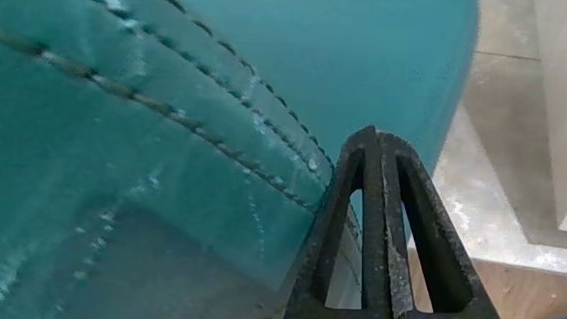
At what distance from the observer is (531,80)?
122.3cm

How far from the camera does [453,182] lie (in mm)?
1040

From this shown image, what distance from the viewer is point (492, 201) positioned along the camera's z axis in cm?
100.3

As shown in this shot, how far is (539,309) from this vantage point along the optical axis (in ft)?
2.782

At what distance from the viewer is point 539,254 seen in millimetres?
915

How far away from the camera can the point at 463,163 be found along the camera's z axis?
107.6 centimetres

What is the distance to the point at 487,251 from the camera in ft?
3.042
